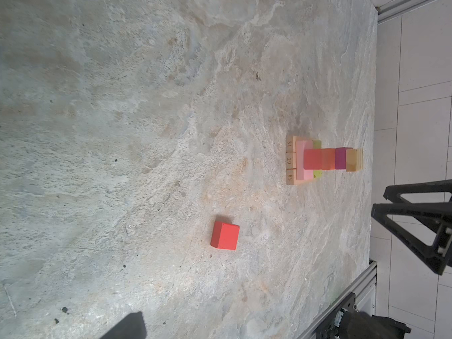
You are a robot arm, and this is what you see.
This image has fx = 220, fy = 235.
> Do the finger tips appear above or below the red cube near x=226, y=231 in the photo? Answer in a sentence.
The finger tips appear below the red cube near x=226, y=231 in the photo.
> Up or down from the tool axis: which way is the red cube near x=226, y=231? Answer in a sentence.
In the gripper frame, the vertical direction toward the red cube near x=226, y=231 is down.
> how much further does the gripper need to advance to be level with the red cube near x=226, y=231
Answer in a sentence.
The axial distance from the jaws to the red cube near x=226, y=231 is 16.6cm.
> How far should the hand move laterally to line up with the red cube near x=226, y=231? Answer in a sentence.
Laterally, the red cube near x=226, y=231 lies away from the gripper tips by 2.3cm to the left.
